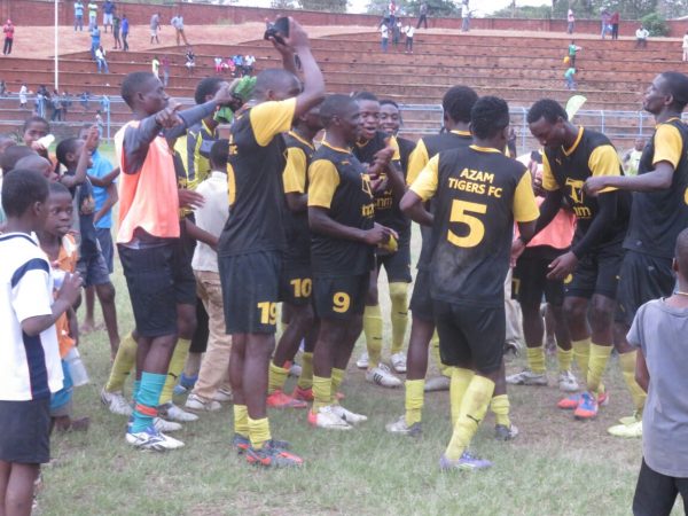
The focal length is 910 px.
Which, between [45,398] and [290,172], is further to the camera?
[290,172]

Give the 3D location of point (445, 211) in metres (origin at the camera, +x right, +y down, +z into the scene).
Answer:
(0.62, -0.28, 5.52)

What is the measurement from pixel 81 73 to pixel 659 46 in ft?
97.9

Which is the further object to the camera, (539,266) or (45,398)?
(539,266)

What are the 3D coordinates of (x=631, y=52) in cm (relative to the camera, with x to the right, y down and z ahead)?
(1507, -1080, 4753)

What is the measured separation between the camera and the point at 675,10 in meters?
79.7

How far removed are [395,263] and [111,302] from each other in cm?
258

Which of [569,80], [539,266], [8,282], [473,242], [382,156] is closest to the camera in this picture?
[8,282]

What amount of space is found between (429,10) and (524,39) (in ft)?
51.9

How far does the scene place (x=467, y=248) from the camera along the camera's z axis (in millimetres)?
5441

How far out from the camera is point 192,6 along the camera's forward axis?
172 feet

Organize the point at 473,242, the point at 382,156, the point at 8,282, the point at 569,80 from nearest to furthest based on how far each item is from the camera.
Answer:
the point at 8,282, the point at 473,242, the point at 382,156, the point at 569,80

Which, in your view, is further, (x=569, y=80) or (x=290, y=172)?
(x=569, y=80)

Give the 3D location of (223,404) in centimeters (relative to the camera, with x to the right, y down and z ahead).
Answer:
(-94, 113, 701)

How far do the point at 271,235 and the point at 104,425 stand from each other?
6.23 ft

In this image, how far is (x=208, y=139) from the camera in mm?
7711

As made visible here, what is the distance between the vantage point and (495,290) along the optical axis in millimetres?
5457

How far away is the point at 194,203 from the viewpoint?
20.3ft

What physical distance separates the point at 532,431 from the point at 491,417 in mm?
379

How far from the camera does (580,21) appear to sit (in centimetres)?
5600

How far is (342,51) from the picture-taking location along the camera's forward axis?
46.0 m

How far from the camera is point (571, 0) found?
68.6m

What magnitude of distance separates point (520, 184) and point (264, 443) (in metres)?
2.20
